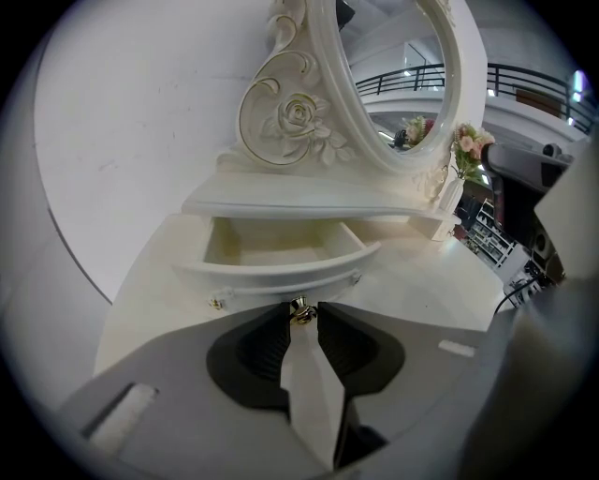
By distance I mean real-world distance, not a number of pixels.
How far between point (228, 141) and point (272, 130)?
0.276 ft

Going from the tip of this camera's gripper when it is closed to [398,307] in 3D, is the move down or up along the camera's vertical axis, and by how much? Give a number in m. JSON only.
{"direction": "down", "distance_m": 0.044}

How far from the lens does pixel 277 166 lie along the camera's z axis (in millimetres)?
210

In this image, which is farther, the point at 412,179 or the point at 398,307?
the point at 412,179

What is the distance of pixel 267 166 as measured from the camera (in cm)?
20.6

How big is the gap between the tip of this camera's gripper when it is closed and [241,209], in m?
0.10

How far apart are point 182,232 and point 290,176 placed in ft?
0.68

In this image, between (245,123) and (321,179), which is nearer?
(245,123)

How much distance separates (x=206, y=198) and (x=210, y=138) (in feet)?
0.55

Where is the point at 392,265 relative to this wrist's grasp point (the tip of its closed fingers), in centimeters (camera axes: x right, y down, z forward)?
(16.1, -0.3, 12.5)

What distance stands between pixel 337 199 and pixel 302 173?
10.5cm

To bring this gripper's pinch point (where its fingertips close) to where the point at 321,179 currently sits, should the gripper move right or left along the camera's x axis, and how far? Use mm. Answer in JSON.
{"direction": "right", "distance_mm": 28}

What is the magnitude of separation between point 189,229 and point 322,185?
239 mm

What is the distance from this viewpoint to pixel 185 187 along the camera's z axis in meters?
0.21

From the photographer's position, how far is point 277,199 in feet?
0.44

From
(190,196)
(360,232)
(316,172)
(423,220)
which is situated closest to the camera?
(190,196)

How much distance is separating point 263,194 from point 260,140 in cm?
10.8

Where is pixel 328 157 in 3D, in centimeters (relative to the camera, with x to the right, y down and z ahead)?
(4.8, -14.6, 22.9)

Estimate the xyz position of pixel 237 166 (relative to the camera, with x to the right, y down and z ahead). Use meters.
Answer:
(-0.099, -0.111, 0.192)

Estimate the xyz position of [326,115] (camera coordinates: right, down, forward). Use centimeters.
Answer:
(3.9, -19.8, 18.3)

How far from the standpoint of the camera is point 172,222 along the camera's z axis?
224 millimetres

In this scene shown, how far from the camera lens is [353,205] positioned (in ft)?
0.52

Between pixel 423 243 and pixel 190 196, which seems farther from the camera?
pixel 423 243

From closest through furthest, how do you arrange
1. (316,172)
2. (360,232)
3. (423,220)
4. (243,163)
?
(243,163)
(316,172)
(360,232)
(423,220)

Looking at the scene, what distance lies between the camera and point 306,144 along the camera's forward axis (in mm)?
201

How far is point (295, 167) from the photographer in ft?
0.73

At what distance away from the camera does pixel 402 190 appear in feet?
1.11
